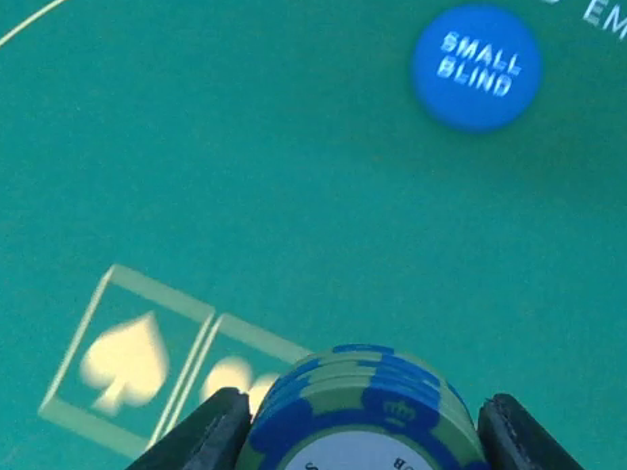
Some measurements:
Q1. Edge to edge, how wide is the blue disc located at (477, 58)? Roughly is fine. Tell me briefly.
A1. Approximately 49 mm.

